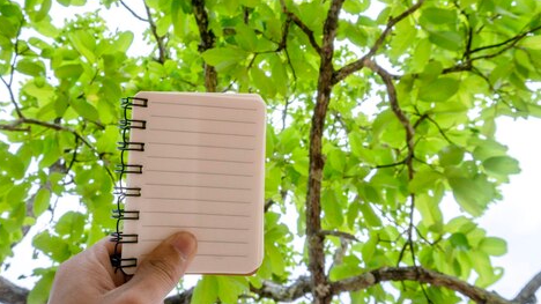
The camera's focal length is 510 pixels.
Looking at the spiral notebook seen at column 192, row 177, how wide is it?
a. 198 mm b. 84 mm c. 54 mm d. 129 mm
b
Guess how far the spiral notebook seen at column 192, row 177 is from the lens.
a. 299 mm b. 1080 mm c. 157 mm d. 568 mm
a
